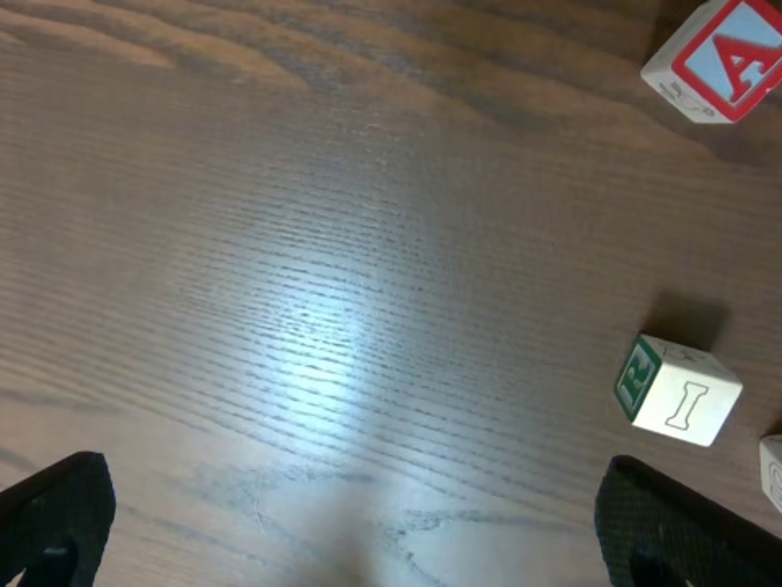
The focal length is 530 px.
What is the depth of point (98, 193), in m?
0.253
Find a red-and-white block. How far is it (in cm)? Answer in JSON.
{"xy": [733, 49], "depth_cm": 16.5}
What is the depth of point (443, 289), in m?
0.237
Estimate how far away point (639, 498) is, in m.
0.082
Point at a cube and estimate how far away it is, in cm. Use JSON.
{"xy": [676, 390], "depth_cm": 20.0}
